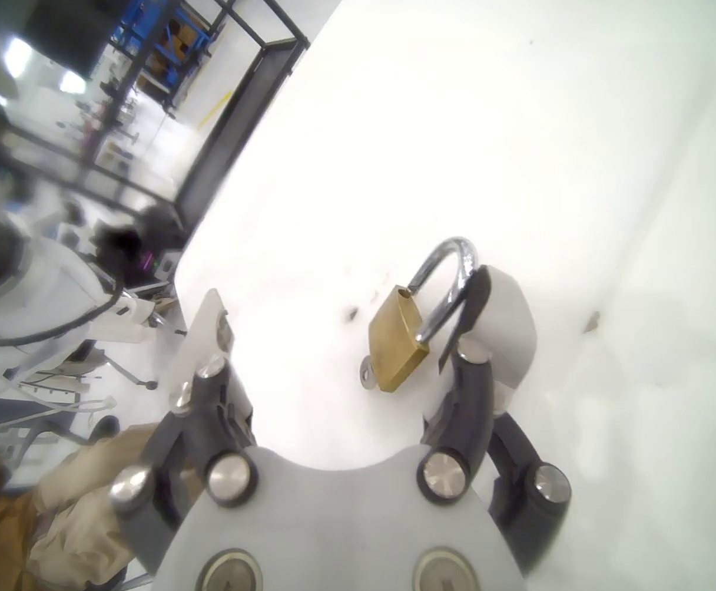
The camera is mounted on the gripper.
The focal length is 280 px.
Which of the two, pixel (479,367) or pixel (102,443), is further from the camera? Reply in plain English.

Pixel (102,443) is deeper.

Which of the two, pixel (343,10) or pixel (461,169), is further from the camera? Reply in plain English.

Pixel (343,10) is deeper.

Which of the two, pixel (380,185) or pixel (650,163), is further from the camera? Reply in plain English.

Pixel (380,185) is deeper.

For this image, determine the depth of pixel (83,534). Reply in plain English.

0.560 m or so.

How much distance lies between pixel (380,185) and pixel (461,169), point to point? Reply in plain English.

Roughly 0.062 m in a straight line.

